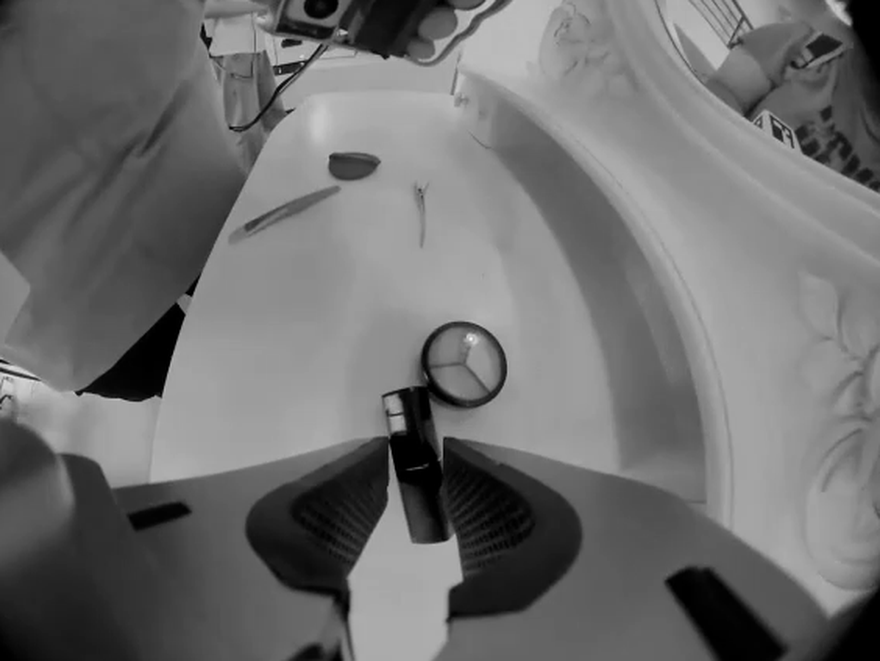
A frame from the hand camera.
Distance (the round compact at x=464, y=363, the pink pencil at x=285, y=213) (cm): 19.9
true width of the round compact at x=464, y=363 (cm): 4.9
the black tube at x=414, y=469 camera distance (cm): 10.3
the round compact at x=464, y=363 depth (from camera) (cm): 13.1
